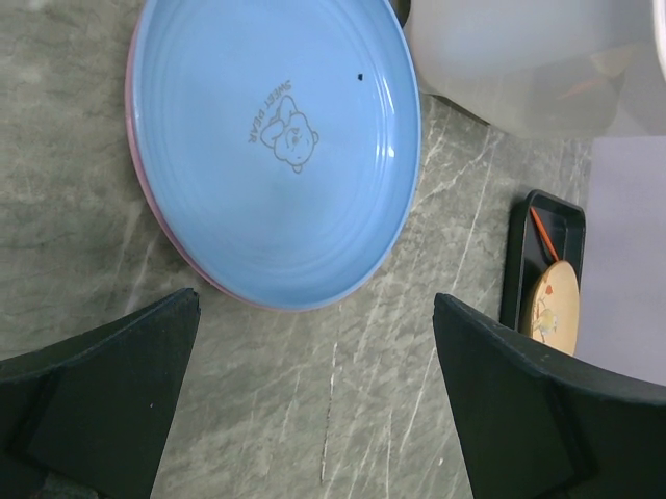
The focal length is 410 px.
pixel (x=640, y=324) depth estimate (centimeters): 68.9
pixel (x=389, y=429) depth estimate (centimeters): 35.2
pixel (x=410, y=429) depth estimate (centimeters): 37.4
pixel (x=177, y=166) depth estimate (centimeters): 18.5
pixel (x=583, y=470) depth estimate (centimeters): 6.3
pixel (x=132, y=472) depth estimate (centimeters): 10.1
